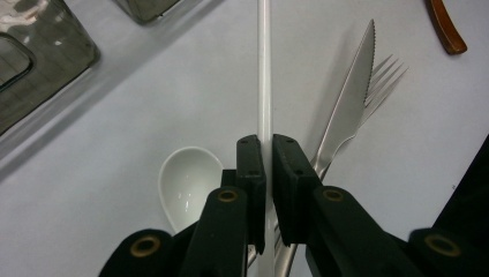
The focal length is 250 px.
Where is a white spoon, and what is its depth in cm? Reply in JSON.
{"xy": [188, 185], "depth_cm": 17.0}
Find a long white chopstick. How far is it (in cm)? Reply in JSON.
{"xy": [264, 69], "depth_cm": 9.9}
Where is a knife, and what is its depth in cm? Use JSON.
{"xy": [348, 104], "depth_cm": 18.0}
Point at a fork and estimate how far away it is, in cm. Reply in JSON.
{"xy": [381, 81], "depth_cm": 20.6}
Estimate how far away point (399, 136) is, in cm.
19.7
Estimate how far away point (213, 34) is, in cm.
19.9
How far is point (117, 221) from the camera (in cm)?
16.0
